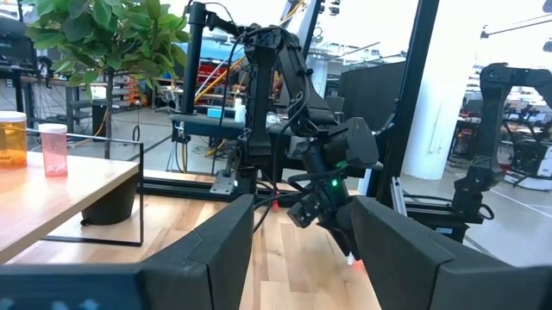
Query: From this vantage point, how far off is the white cap at (10, 116)? A rough figure will do. Reply in plain English.
Result: The white cap at (10, 116) sits about 0.34 m away.
Query: is the white cap at (10, 116) more right than the gripper fingers
Return a boolean.
Result: false
